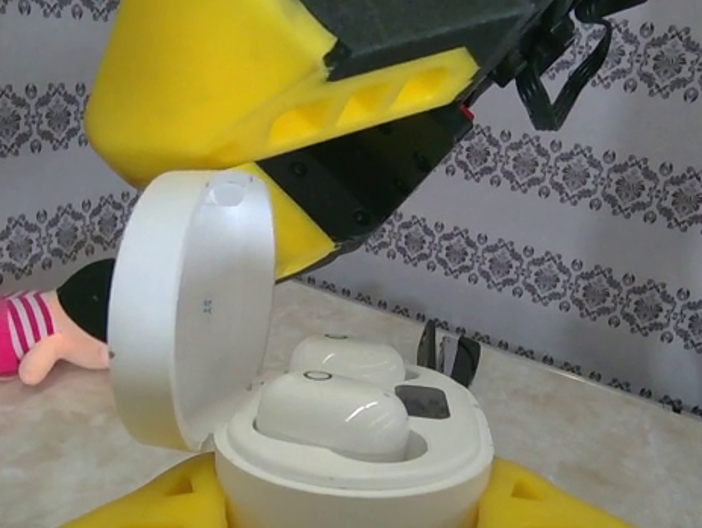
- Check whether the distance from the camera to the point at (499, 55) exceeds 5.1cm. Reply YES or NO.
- YES.
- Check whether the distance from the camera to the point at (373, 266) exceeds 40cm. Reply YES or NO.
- YES.
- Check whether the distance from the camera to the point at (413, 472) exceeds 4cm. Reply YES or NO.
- YES.
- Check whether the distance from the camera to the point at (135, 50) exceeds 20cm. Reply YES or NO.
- NO.
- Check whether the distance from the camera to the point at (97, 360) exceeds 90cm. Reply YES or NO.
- NO.
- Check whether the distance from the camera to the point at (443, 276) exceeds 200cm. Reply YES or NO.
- NO.
